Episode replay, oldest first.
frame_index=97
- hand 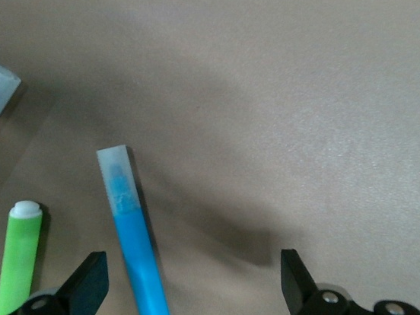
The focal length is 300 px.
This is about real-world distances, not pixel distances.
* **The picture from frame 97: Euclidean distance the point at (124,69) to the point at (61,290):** 10.6 centimeters
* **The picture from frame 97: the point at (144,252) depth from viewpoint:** 15.4 centimeters
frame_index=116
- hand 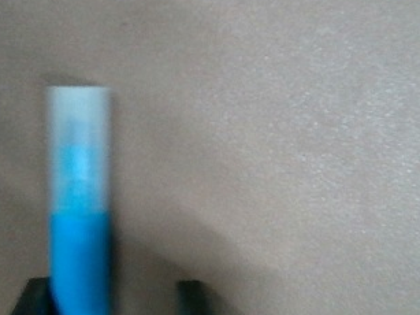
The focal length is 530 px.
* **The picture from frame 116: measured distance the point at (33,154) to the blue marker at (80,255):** 3.2 centimeters
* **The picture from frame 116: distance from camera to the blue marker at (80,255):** 14.3 centimeters
